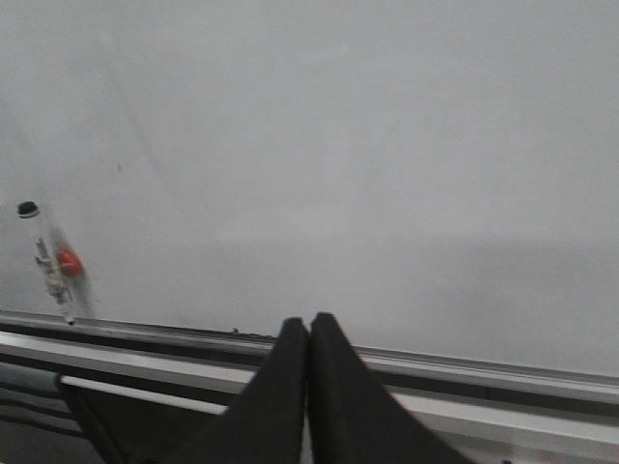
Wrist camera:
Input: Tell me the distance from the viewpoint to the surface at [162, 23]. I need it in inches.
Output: approx. 11.0 inches
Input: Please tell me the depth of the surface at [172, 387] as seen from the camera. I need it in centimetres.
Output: approx. 50.6 centimetres
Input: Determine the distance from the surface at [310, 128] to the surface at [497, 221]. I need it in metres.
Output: approx. 0.117 metres
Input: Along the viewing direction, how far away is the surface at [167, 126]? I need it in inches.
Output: approx. 12.5 inches
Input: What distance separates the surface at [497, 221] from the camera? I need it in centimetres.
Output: approx. 26.1 centimetres
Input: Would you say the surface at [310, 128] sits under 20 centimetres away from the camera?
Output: no
